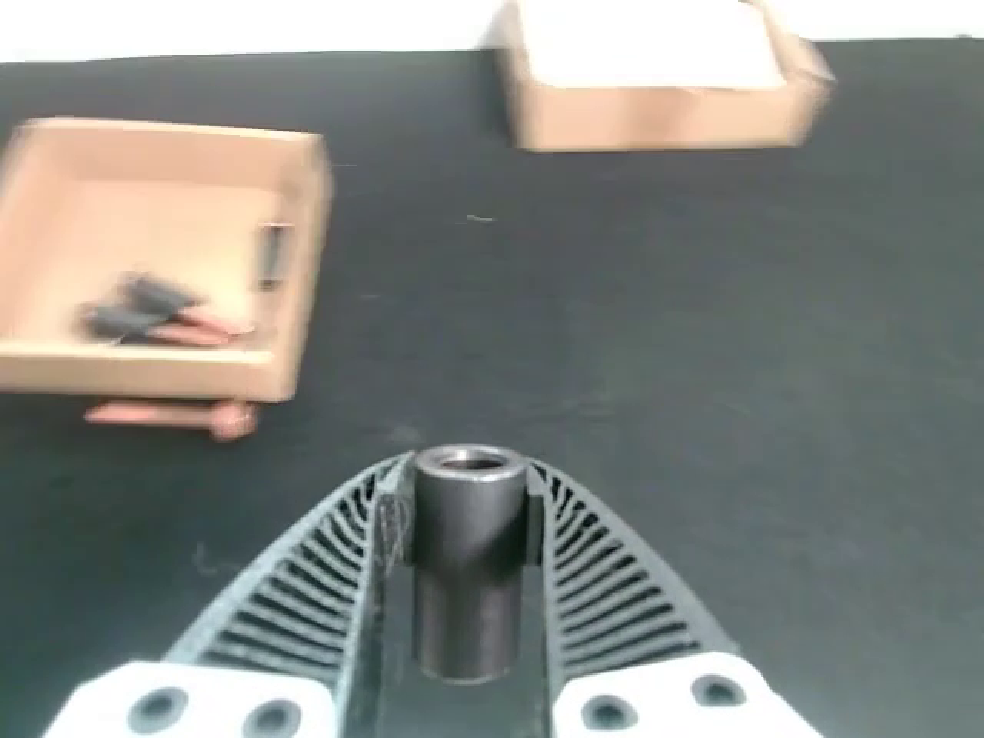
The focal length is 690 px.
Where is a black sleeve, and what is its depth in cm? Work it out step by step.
Location: (466, 563)
Endpoints: (469, 445), (469, 681)
Apparent span = 681 - 445 = 236 px
Physical span: about 4.2 cm
Distance = focal length * physical span / apparent span = 690 * 4.2 / 236 = 12.3 cm
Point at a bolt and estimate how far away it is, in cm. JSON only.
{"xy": [169, 415], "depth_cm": 34.2}
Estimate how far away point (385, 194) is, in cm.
42.2
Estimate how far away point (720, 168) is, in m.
0.449
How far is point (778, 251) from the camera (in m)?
0.417
